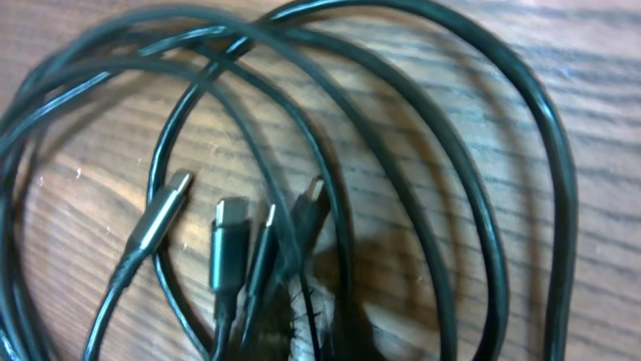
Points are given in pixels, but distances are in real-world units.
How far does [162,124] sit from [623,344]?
0.164 meters

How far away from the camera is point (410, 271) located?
0.105 m

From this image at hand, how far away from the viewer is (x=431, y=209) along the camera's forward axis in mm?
103

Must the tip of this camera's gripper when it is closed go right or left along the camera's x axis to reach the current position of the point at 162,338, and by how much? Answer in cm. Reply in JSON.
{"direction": "left", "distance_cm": 6.0}

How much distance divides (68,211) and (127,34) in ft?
0.247

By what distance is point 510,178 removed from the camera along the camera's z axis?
0.320 ft

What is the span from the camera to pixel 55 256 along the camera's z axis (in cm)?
13.5

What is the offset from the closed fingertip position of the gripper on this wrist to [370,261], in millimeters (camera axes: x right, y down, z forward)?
(18, -8, 12)

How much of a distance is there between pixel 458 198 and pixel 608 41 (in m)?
0.059

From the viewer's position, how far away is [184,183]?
0.118 meters

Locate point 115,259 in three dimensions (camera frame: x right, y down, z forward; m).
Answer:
(-0.081, 0.032, 0.129)

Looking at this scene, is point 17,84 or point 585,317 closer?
point 585,317

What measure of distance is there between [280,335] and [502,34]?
102 mm

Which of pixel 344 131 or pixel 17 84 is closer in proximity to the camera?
pixel 344 131

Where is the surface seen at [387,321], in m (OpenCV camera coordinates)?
(0.023, 0.047, 0.107)

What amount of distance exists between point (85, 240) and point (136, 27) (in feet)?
0.285

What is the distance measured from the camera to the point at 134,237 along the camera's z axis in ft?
0.361

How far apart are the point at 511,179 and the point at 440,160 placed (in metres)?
0.021

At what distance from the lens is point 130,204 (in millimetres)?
126

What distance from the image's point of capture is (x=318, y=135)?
0.358ft

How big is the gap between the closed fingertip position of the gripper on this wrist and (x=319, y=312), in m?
0.018

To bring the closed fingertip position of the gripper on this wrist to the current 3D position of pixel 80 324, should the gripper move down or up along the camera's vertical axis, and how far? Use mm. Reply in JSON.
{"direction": "down", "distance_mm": 26}

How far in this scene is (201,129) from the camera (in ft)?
0.388

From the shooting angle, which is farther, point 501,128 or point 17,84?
point 17,84

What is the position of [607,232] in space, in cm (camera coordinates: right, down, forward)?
(8.3, 1.5, 9.3)
